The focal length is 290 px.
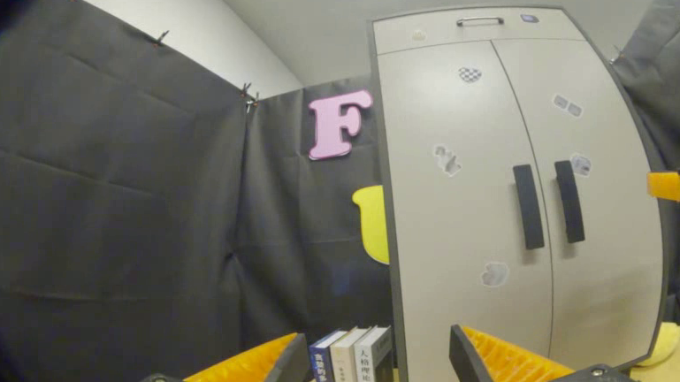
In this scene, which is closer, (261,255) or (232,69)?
(261,255)

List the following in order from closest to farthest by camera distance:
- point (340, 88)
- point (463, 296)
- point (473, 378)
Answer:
point (473, 378) → point (463, 296) → point (340, 88)

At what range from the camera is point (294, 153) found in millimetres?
1213

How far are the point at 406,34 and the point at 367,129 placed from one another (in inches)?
24.13

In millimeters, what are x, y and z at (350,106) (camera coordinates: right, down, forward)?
(40, -427, 1209)

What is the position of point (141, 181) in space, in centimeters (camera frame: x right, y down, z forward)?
(-65.3, -3.8, 76.3)

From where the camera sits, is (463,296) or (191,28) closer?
(463,296)

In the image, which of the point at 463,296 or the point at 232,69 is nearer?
the point at 463,296

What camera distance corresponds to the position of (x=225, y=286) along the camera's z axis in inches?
39.06

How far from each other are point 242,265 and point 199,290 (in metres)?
0.257

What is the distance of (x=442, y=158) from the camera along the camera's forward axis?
0.476m

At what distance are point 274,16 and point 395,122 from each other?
2.086 metres

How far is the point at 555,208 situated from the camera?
0.376m

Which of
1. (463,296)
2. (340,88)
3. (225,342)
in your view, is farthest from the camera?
(340,88)

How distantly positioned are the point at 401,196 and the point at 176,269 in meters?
0.804

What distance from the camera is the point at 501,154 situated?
43.5 cm

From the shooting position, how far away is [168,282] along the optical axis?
0.773 metres

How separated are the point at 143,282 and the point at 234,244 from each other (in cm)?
46.7

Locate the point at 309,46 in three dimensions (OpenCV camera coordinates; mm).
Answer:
(-323, -1498, 2280)

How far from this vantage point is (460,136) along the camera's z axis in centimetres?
47.1

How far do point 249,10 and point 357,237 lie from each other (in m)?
2.117

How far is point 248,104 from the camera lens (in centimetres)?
134.6

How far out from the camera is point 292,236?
113.8 centimetres
